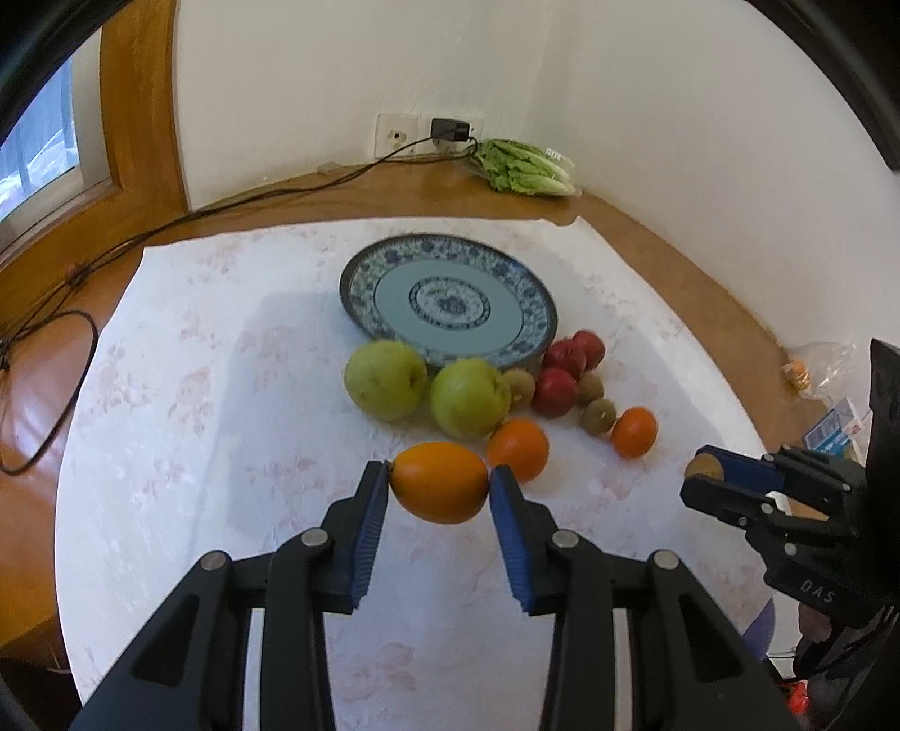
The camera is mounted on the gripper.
**Question:** To reach the brownish-yellow round fruit at (589, 384), which way would the smooth green apple at (386, 377) need to slide across the image, right or left?
[A] left [B] right
**Answer:** [B]

**Question:** To get the smooth green apple at (386, 377) over to the blue patterned plate at (454, 298), would it have to move closer to the camera or farther from the camera?
[A] farther [B] closer
**Answer:** [A]

**Question:** Which way does the blue patterned plate at (454, 298) need to move relative to the camera to reach the orange at (520, 445), farther or closer?
[A] closer [B] farther
**Answer:** [A]

**Question:** Which direction in the image, down or up, should the orange at (520, 445) be moved toward the blue patterned plate at (454, 298)?
[A] down [B] up
**Answer:** [B]

**Question:** is the smooth green apple at (386, 377) less than 7.9 cm across
[A] No [B] Yes
**Answer:** [B]

**Question:** Relative to the brownish-yellow round fruit at (589, 384), where is the blue patterned plate at (454, 298) along the camera's left/right, up/down and forward/back axes?
[A] right 9.3 cm, up 7.1 cm, forward 5.2 cm [B] left 9.3 cm, down 7.1 cm, forward 5.2 cm [C] right 9.3 cm, down 7.1 cm, forward 5.2 cm [D] left 9.3 cm, up 7.1 cm, forward 5.2 cm
**Answer:** [D]

